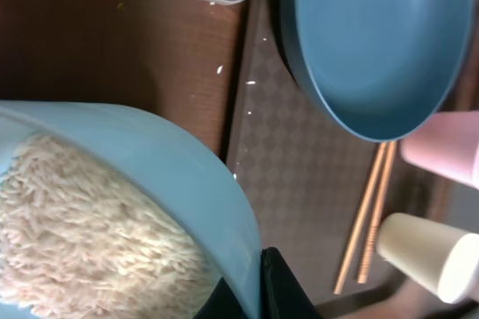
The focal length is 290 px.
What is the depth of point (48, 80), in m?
0.158
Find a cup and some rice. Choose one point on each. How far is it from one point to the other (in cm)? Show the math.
Cup: pixel (462, 146), depth ≈ 26.5 cm
Rice: pixel (93, 257), depth ≈ 10.8 cm
Offset in the image plane ≈ 25.8 cm
Depth offset = 26.5 - 10.8 = 15.7 cm
Distance = √(offset in the image plane² + depth offset²) = √(25.8² + 15.7²) = 30.2 cm
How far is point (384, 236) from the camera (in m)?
0.338
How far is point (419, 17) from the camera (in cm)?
27.6
